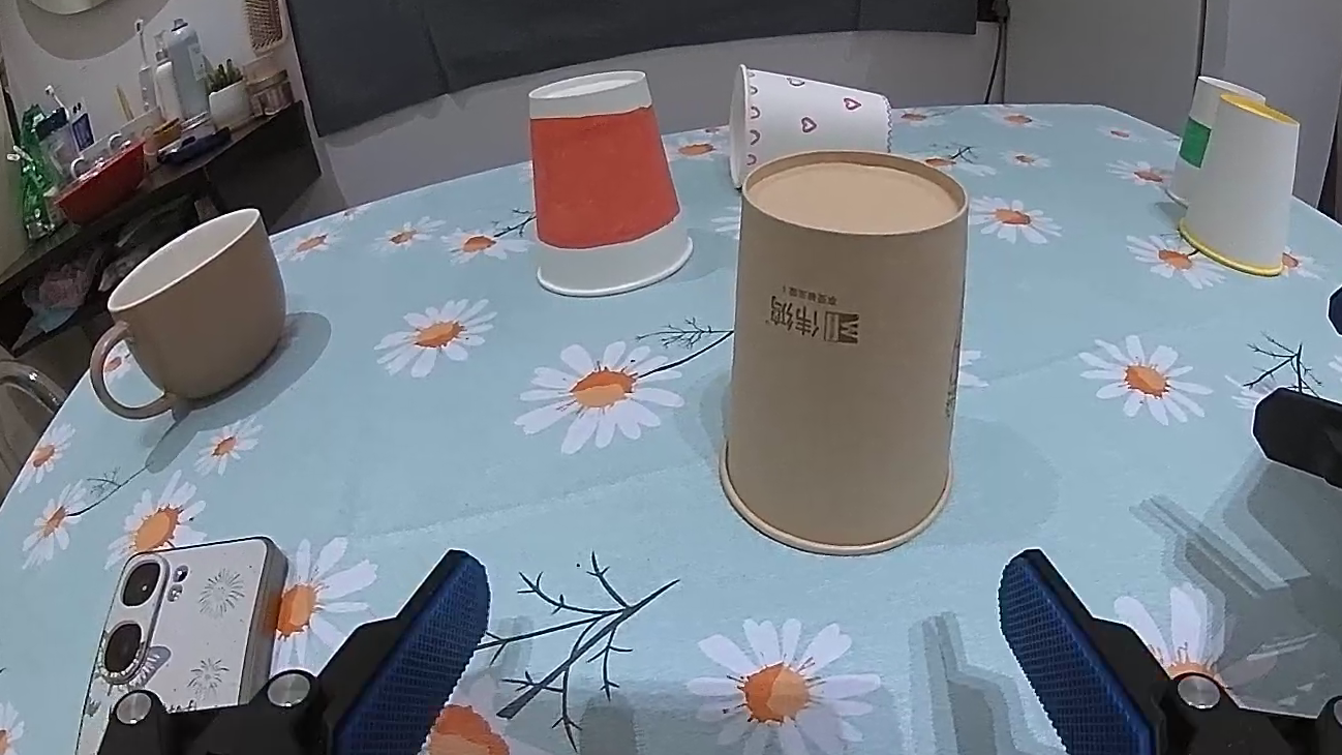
Q1. Does the brown paper cup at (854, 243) fail to be farther from the camera than the beige mug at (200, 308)?
A1. Yes.

Q2. If the frame were rotated by two half-turns, where would the beige mug sit relative to the brown paper cup, right or left?
A2. Left.

Q3. If the arm must stay on the far side of the beige mug from the brown paper cup, which side of the beige mug should it be on, right or left?
A3. Left.

Q4. Which of the beige mug or the brown paper cup could the wrist camera touch with a shorter straight move?
A4. The brown paper cup.

